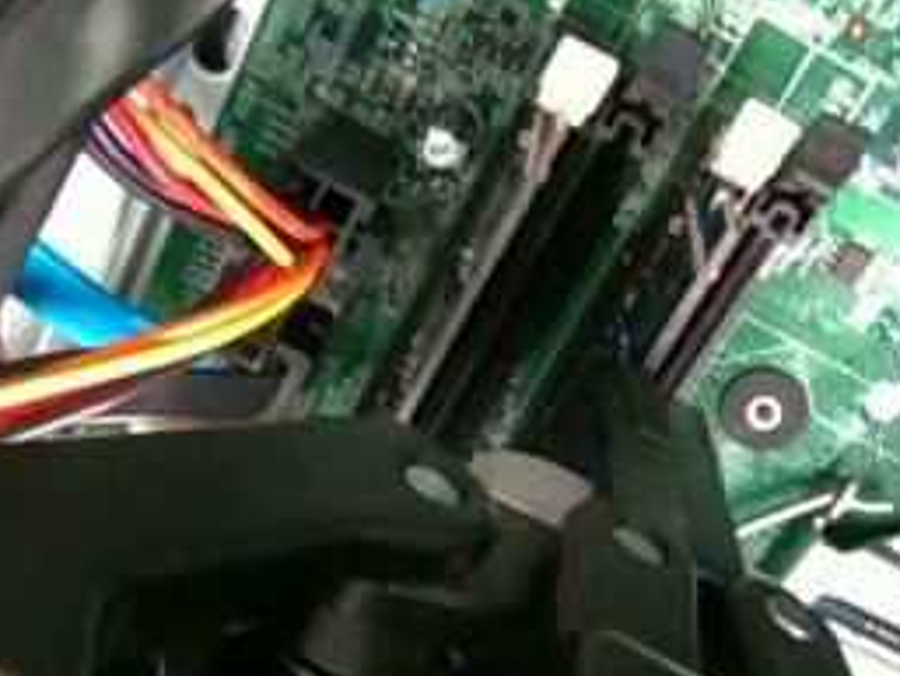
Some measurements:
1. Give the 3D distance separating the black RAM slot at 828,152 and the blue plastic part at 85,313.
Going straight from the black RAM slot at 828,152 to the blue plastic part at 85,313 covers 82 mm.
